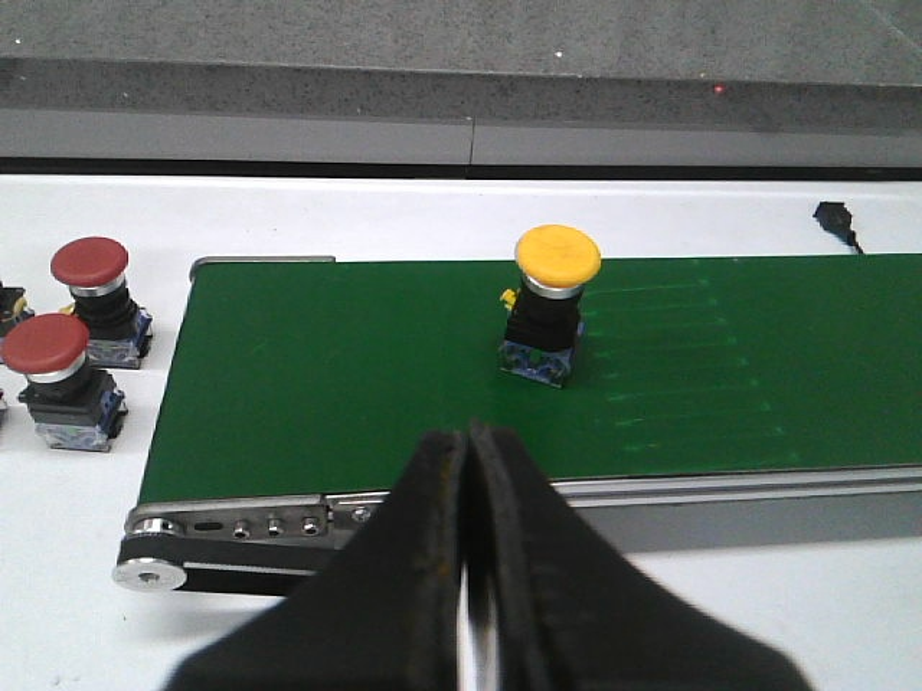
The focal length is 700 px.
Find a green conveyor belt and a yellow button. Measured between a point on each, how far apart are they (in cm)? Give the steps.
Green conveyor belt: at (759, 363), depth: about 37.2 cm
Yellow button: at (558, 255), depth: about 31.4 cm
Offset in the image plane: about 12.4 cm
Depth offset = 37.2 - 31.4 = 5.8 cm
Distance = sqrt(offset in the image plane^2 + depth offset^2) = sqrt(12.4^2 + 5.8^2) = 13.7 cm
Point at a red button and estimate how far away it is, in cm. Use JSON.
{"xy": [88, 262], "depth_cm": 37.9}
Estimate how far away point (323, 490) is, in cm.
30.3
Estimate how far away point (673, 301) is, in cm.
40.1
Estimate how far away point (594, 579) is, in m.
0.072
